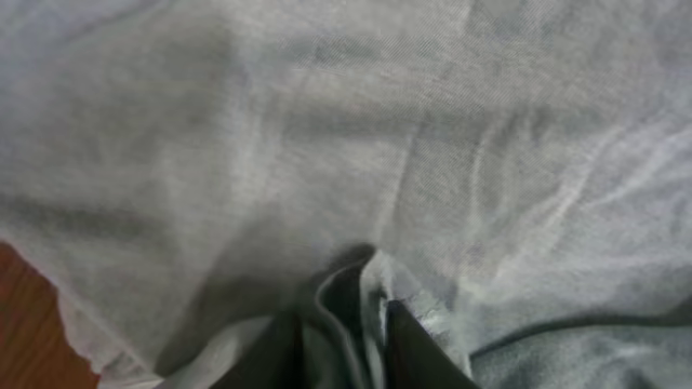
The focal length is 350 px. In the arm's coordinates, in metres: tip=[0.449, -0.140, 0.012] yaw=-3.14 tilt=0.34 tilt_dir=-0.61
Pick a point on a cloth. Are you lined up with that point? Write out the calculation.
Cloth: pixel (241, 135)
Going straight down, the gripper lands at: (346, 314)
Gap right in the picture ≈ -0.035 m
Gap up in the picture ≈ 0.047 m
Picture right, in the arm's axes = (cos(yaw), sin(yaw)) = (cos(-3.14), sin(-3.14)) = (-1.000, -0.002)
Picture up, in the arm's axes = (-sin(yaw), cos(yaw)) = (0.002, -1.000)
Move = gap right * picture right + gap up * picture up = -0.035 * (-1.000, -0.002) + 0.047 * (0.002, -1.000) = (0.035, -0.047) m
New position = tip + move = (0.449, -0.140) + (0.035, -0.047) = (0.484, -0.187) m
Length of the move = sqrt(0.035^2 + (-0.047)^2) = 0.059 m
Lined up (within 0.02 m)? 0.059 >= 0.02, so no
